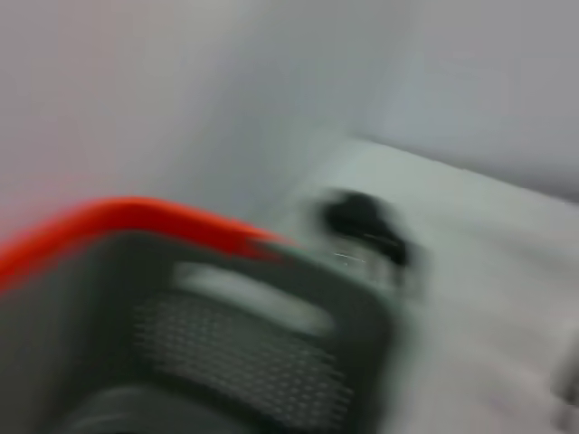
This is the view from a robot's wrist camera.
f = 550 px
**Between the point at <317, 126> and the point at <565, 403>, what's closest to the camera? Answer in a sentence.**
It's the point at <565, 403>.

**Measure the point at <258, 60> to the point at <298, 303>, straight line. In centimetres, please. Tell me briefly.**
Just about 31.0 cm.

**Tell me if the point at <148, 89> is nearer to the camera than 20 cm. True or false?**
False.

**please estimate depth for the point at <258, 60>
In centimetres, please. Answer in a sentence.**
The point at <258, 60> sits about 58.0 cm away.

